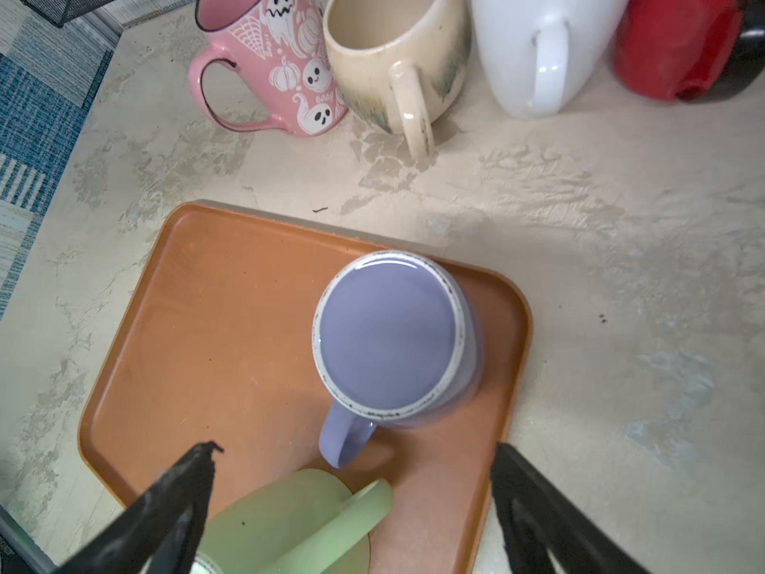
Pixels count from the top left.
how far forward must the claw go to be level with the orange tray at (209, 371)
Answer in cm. 17.0cm
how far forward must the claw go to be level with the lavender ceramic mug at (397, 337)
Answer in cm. 5.9cm
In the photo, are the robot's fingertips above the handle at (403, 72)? No
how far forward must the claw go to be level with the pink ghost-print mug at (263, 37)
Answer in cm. 21.6cm
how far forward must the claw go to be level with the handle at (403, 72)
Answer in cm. 16.8cm
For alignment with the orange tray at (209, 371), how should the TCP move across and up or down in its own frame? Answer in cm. Left: 12.8cm, down: 11.5cm
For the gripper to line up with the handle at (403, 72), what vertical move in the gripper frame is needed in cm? Up: 10.6cm
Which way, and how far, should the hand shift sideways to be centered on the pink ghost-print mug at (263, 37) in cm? Left: 5.9cm
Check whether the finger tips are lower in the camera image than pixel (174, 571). No
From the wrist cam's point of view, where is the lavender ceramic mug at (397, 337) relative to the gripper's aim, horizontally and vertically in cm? Right: 2.2cm, up: 0.0cm
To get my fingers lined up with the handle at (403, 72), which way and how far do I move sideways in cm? Right: 3.4cm
